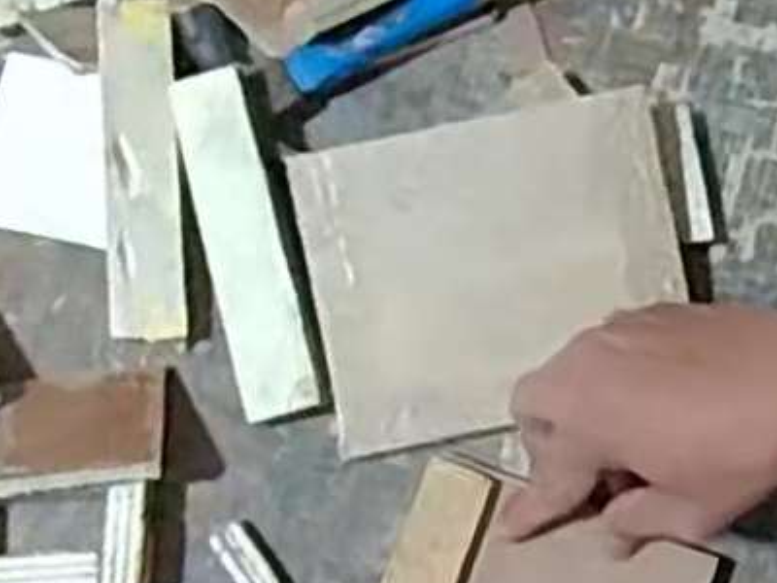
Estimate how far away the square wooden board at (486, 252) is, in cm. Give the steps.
Endpoints: (314, 310), (680, 237)
True size ≈ 16.2 cm
Size in pixels = √((680 - 314)² + (310 - 237)²) = 373 px
Focal length ≈ 1490 px
Distance = focal length · true size / size in pixels = 1490 · 16.2 / 373 = 64.7 cm
